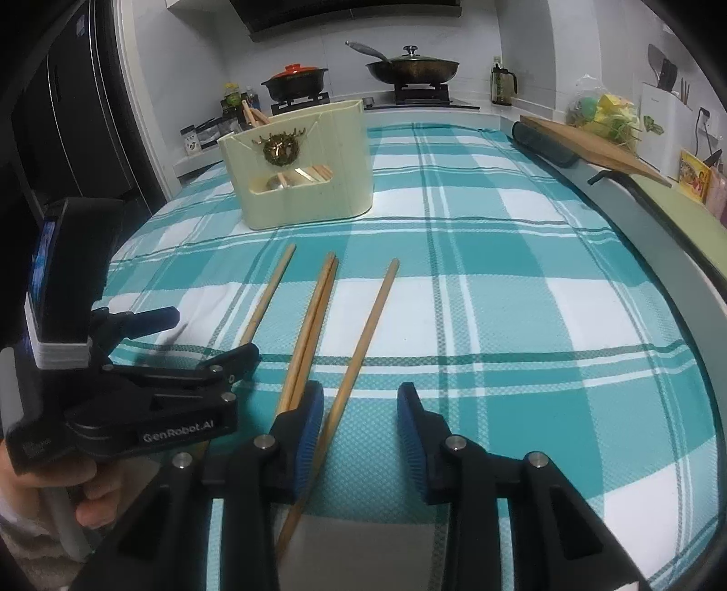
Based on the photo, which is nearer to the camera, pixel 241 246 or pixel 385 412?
pixel 385 412

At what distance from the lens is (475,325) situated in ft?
0.58

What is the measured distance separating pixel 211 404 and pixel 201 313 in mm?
146

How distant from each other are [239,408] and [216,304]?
0.11 metres

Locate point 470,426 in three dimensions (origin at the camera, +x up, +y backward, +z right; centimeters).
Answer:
(-6.0, -13.3, 6.0)

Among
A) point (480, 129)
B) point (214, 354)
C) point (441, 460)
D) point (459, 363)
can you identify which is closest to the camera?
point (441, 460)

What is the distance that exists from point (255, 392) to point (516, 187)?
392mm

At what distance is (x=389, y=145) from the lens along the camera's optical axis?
1.653ft

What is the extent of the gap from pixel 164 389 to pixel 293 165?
0.24 meters

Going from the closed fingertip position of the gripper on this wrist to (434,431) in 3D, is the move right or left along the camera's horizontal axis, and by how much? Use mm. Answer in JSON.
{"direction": "right", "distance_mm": 24}

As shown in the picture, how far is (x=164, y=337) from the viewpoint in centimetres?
21.4

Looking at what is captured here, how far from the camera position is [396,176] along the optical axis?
0.37 metres

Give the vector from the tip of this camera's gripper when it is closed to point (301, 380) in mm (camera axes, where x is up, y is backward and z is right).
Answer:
(-4, -36, -37)

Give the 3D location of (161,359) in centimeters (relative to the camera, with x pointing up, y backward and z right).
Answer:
(-3.9, -19.6, -17.1)

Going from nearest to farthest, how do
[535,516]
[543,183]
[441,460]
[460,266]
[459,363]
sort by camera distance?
[535,516]
[441,460]
[459,363]
[460,266]
[543,183]

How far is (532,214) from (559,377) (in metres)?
0.21

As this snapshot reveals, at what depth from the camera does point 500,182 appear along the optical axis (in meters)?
0.33

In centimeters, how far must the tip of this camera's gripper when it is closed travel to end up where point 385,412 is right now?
2.9

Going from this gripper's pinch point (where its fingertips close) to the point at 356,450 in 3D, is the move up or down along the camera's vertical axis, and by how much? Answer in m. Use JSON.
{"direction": "down", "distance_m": 0.035}

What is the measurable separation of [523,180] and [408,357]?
1.174ft

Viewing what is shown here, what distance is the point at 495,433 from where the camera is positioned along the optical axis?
0.13 meters

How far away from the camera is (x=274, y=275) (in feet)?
0.81

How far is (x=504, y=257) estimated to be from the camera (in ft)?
0.72

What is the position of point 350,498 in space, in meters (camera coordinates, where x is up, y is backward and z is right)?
(-0.091, -0.117, -0.004)

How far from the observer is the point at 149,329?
0.553ft

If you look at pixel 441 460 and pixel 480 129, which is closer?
pixel 441 460

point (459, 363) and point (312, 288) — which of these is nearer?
point (459, 363)
